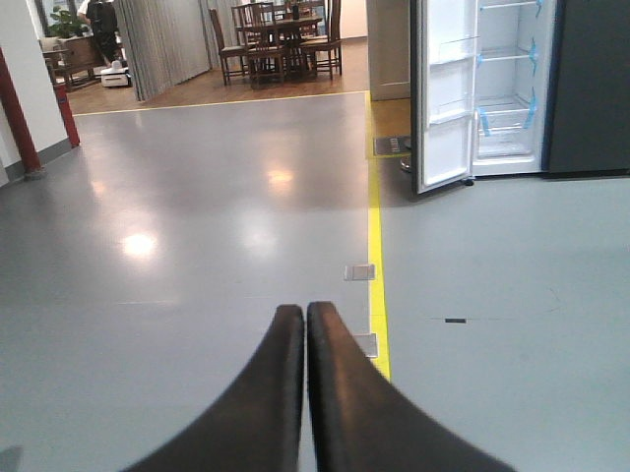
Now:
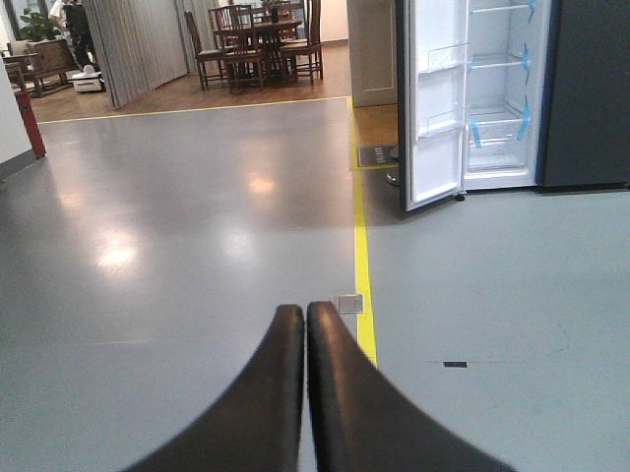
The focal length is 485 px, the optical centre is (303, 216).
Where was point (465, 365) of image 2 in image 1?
[464, 321]
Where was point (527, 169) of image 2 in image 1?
[533, 156]
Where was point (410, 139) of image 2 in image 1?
[422, 126]
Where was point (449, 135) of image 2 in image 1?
[459, 122]
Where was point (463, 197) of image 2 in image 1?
[471, 182]
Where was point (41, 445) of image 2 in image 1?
[94, 380]
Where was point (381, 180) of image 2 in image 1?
[395, 167]
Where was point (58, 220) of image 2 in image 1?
[95, 201]
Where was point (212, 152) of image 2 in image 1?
[235, 142]
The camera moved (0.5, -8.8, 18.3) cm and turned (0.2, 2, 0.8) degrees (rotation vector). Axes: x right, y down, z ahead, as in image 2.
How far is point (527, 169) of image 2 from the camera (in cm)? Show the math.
In image 1: (533, 156)
Lens distortion: small
With the camera's turn undone = (533, 156) rotated by (-0.2, -2, -0.8) degrees = (512, 156)
Disparity in x = 512 − 527 = -15 px
Pixels from centre = 512 − 303 = 209 px
Depth = (focal length × move right − pixels from centre × move ahead) ÷ disparity = (485 × 0.5 − 209 × 18.3) ÷ (-15) = (242.5 − 3824.7) ÷ (-15) = -3582.2 ÷ (-15) = 238.8 cm
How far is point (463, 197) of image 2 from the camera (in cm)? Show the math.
In image 1: (471, 182)
Lens distortion: small
With the camera's turn undone = (471, 182) rotated by (-0.2, -2, -0.8) degrees = (452, 182)
Disparity in y = 182 − 197 = -15 px
Pixels from centre = 182 − 216 = -34 px
Depth = (focal length × move down − pixels from centre × move ahead) ÷ disparity = (485 × (-8.8) − (-34) × 18.3) ÷ (-15) = (-4268 − (-622.2)) ÷ (-15) = -3645.8 ÷ (-15) = 243.1 cm
